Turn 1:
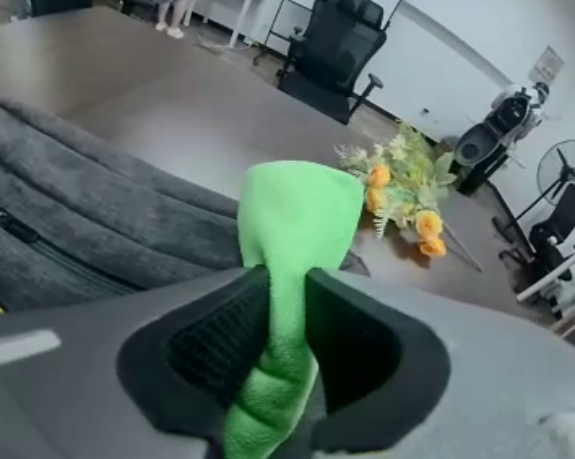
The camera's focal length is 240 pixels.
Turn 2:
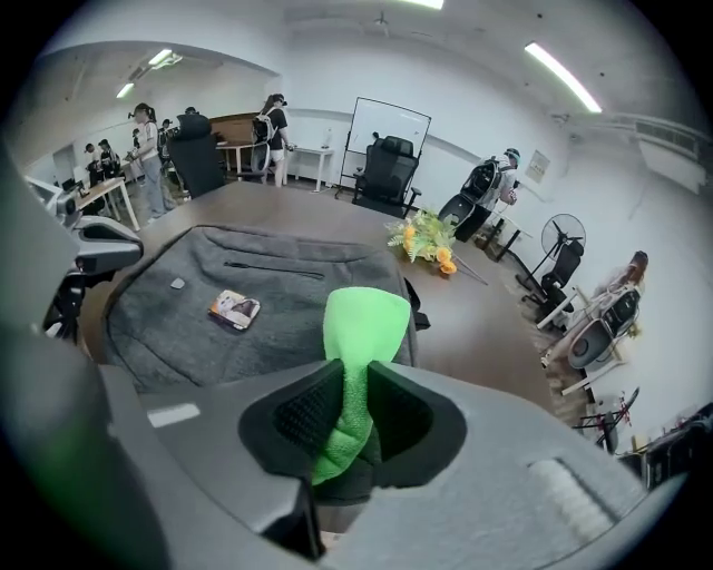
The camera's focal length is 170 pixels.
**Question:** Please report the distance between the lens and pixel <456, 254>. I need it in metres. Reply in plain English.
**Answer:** The depth is 0.528m.

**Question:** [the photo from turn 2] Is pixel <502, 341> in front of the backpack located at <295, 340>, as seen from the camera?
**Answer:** nope

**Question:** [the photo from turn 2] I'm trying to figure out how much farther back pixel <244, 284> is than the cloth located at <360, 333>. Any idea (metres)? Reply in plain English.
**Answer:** Roughly 0.105m.

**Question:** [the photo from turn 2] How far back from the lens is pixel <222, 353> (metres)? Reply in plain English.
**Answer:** Around 0.147m.

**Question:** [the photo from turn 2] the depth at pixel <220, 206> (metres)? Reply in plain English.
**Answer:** Pixel <220, 206> sits about 0.447m away.

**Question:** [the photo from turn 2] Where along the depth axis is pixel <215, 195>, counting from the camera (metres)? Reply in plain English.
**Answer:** Estimated at 0.504m.

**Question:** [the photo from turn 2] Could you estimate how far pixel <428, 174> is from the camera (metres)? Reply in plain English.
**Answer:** 2.644m or so.

